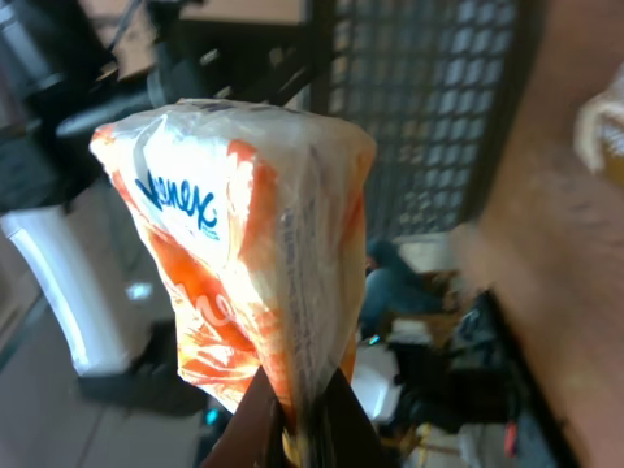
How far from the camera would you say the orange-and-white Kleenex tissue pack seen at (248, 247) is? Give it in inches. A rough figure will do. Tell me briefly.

The camera is 2in from the orange-and-white Kleenex tissue pack seen at (248, 247).

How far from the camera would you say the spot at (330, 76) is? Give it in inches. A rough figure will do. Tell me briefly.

The camera is 19in from the spot at (330, 76).

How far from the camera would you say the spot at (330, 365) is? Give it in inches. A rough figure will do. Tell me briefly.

The camera is 3in from the spot at (330, 365).

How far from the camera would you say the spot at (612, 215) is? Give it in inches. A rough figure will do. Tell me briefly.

The camera is 14in from the spot at (612, 215).

